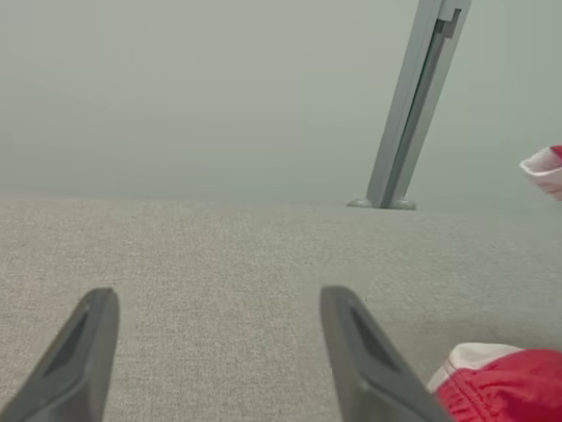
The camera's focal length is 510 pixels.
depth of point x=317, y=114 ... 0.71 m.
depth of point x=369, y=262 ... 0.37 m.
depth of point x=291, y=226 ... 0.41 m.
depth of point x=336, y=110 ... 0.72 m.
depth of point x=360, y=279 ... 0.34 m.
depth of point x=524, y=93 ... 0.76 m.
